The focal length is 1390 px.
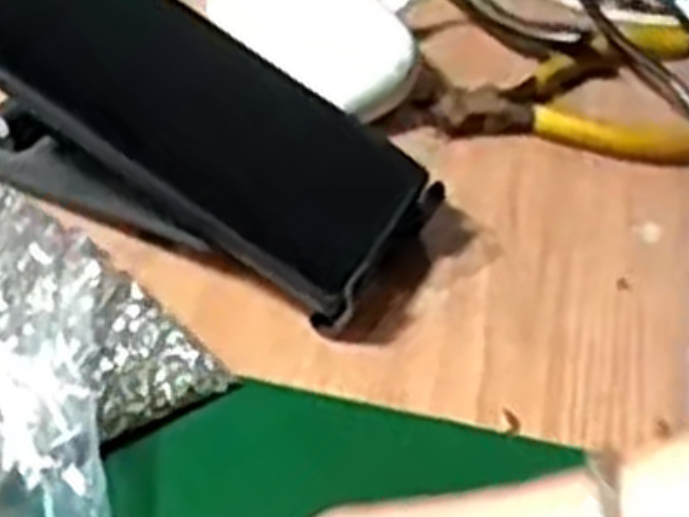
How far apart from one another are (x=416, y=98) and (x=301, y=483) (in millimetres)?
206

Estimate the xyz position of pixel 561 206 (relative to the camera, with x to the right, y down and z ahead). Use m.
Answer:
(0.077, -0.018, 0.518)

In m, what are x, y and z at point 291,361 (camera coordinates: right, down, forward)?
(-0.017, 0.033, 0.453)

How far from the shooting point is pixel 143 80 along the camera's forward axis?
18.36 inches

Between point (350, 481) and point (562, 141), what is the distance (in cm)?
18.5

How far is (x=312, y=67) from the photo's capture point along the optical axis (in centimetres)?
54.9

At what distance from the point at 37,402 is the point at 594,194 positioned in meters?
0.231

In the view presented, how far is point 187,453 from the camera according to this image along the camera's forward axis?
0.415 m

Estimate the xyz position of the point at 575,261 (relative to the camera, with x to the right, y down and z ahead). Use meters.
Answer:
(0.079, 0.002, 0.499)

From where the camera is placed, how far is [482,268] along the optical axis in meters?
0.490

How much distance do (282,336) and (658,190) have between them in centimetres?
15.6

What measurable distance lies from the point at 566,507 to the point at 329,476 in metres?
0.152

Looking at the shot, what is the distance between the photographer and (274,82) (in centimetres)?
48.9

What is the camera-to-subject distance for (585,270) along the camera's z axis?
1.626 feet

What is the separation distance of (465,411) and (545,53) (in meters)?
0.195

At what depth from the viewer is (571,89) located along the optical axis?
1.892 ft

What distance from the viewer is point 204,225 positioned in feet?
1.484

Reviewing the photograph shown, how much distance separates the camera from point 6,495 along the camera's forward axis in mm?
384
